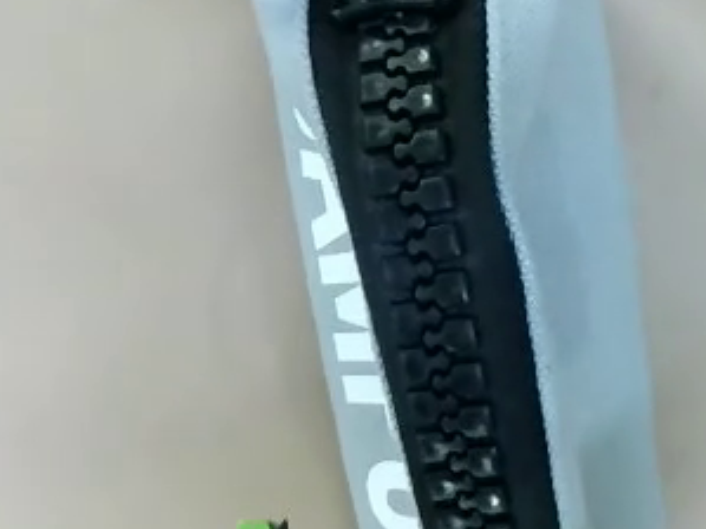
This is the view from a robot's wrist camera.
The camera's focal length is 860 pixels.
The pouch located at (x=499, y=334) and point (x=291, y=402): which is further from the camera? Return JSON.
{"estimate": "point (x=291, y=402)"}
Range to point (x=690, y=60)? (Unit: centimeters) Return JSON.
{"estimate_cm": 22.0}
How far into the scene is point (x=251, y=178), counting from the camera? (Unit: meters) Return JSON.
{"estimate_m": 0.241}
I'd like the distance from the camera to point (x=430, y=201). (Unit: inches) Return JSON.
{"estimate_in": 5.6}
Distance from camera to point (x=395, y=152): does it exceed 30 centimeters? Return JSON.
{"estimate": false}
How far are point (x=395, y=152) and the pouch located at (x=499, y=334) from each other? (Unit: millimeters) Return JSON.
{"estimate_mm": 37}
